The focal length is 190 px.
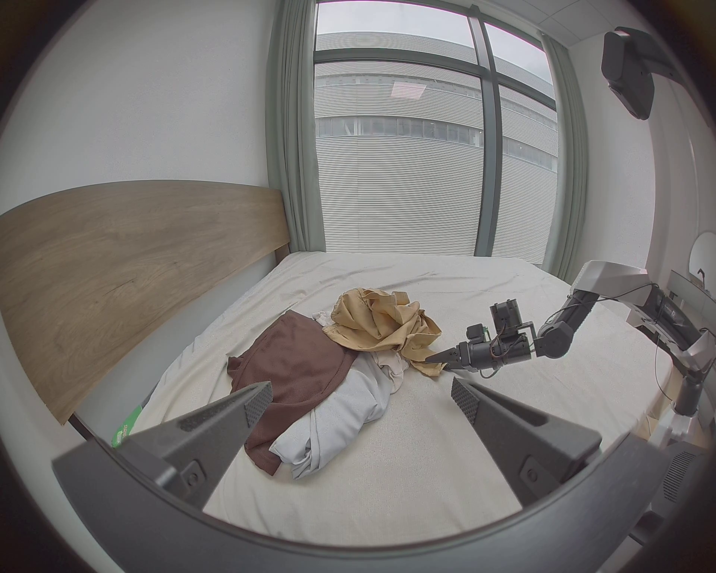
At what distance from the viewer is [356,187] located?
1343 millimetres

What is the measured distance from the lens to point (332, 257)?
1.265m

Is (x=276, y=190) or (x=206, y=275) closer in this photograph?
(x=206, y=275)

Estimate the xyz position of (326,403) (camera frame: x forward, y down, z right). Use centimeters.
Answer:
(29.7, 19.9, -5.2)

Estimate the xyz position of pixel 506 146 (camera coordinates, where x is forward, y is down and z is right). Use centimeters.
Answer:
(109.4, -112.9, 120.4)

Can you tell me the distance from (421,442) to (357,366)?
20.2cm

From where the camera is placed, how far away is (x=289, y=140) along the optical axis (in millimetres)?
1047

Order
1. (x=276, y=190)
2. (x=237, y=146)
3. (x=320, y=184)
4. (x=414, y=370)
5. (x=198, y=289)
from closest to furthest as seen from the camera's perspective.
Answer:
(x=414, y=370) → (x=198, y=289) → (x=237, y=146) → (x=276, y=190) → (x=320, y=184)

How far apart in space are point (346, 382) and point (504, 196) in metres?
1.774

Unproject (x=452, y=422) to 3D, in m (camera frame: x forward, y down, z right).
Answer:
(0.295, 0.256, 0.179)

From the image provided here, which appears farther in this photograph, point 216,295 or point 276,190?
point 276,190

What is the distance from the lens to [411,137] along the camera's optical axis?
1.195 meters

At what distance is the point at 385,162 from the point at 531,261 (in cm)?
159.5

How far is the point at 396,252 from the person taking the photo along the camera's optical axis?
59.96 inches

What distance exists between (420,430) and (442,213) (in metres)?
1.521

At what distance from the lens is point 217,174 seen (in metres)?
0.659

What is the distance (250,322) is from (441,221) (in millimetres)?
1492

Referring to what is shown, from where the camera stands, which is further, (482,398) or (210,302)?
(210,302)

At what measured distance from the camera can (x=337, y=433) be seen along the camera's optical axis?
10.01 inches

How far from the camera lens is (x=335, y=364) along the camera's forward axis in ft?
1.278

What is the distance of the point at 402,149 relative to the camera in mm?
1232

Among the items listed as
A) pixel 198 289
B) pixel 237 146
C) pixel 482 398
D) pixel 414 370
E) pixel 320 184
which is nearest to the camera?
pixel 482 398

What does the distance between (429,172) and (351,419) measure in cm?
159.5
